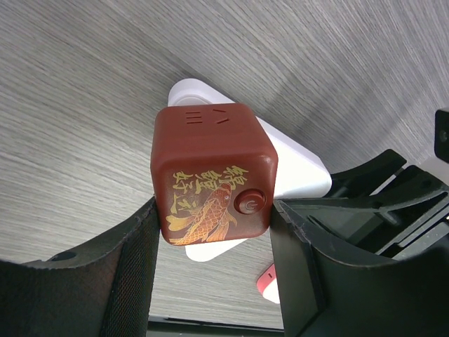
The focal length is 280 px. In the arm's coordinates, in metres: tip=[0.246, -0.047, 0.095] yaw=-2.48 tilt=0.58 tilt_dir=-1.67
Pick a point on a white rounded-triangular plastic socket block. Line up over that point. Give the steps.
White rounded-triangular plastic socket block: pixel (303, 177)
Going straight down, the gripper lands at: (218, 203)
Offset right in the image ≈ 0.078 m
Offset up in the image ≈ -0.012 m (measured in the arm's xy plane; from this camera angle, the point appears above the landing spot)
Image right, in the arm's axes = (cos(yaw), sin(yaw)) = (cos(-2.48), sin(-2.48)) = (-0.789, -0.614)
Image up, in the arm's axes = (-sin(yaw), cos(yaw)) = (0.614, -0.789)
Move = offset right * image right + offset up * image up = 0.078 * (-0.789, -0.614) + (-0.012) * (0.614, -0.789) = (-0.069, -0.038) m
Goal = tip + move = (0.246, -0.047) + (-0.069, -0.038) = (0.177, -0.085) m
Distance to move = sqrt((-0.069)^2 + (-0.038)^2) = 0.079 m
Already lined up (within 0.02 m)? 0.079 >= 0.02, so no
